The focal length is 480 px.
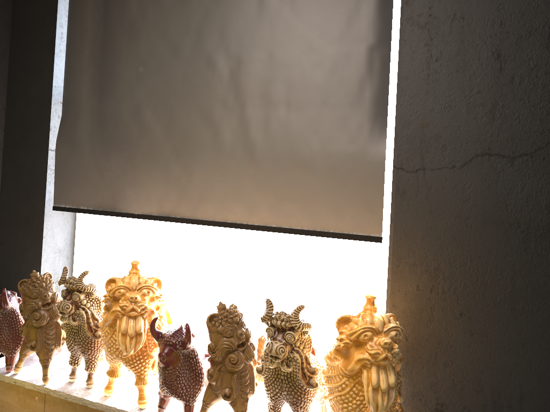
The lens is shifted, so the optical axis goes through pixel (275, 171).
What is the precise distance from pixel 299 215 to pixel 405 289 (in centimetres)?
68

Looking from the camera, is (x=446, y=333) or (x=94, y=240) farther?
(x=94, y=240)

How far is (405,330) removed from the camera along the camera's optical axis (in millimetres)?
2067

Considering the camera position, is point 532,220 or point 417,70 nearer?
point 532,220

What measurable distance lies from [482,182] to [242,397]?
4.32 ft

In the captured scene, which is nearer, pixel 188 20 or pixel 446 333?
pixel 446 333

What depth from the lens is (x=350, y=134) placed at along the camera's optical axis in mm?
2412

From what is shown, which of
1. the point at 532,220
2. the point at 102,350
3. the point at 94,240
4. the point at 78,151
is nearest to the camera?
the point at 532,220

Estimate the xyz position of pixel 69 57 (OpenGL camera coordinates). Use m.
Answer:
(-1.37, 0.76, -3.17)

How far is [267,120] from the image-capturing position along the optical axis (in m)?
2.60

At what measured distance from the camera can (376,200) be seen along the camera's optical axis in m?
2.35

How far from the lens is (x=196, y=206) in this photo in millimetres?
2748

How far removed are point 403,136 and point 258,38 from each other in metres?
1.03

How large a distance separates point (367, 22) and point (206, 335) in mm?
2093

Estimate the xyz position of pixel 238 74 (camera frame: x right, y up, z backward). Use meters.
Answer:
(-0.20, 0.55, -2.68)

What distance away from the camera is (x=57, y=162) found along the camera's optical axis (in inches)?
124

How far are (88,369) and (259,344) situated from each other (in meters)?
0.83

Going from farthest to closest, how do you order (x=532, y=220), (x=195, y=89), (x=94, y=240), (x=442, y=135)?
(x=94, y=240) → (x=195, y=89) → (x=442, y=135) → (x=532, y=220)

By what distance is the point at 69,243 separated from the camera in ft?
11.2

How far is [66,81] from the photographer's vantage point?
3.18m

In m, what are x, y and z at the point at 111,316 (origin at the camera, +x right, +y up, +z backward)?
(-0.71, -0.63, -2.05)

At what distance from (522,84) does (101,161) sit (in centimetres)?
240

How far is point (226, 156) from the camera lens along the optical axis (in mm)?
2673
